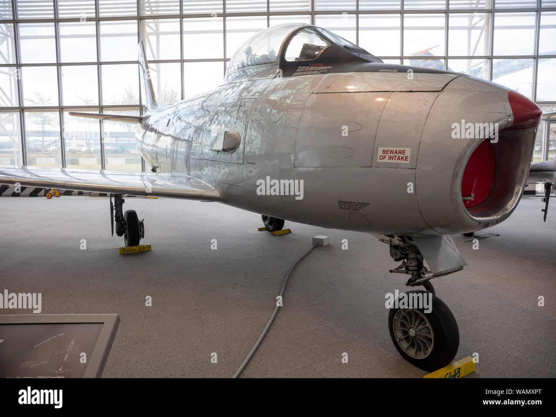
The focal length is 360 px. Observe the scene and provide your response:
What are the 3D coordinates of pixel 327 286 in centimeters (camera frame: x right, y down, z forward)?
(56, 90, 416)

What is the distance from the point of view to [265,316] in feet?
11.1

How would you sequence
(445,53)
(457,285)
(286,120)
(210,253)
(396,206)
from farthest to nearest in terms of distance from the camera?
(445,53), (210,253), (457,285), (286,120), (396,206)

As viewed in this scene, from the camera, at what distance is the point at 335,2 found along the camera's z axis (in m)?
13.7

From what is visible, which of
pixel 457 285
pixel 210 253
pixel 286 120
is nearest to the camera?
pixel 286 120

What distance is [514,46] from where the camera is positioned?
13390 mm

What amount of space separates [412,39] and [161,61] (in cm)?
946

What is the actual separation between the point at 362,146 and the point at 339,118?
0.93ft

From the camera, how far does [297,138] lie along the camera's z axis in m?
2.68

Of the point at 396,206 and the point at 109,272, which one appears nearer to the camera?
the point at 396,206

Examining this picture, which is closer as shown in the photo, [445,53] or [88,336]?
[88,336]

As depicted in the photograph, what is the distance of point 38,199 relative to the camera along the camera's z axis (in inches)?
482

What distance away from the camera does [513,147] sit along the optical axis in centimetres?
229

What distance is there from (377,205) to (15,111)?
16320 mm

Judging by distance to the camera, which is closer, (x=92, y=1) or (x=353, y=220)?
(x=353, y=220)

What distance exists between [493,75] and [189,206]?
1212cm

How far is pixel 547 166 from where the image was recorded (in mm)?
5945

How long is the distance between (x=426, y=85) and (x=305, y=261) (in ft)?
10.9

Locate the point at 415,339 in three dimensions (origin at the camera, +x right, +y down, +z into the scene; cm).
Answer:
(99, 94, 261)

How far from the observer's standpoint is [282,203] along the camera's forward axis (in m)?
2.89

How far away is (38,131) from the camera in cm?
1420

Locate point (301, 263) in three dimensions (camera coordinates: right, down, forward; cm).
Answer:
(32, 77, 505)

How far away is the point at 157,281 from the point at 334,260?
7.88 feet
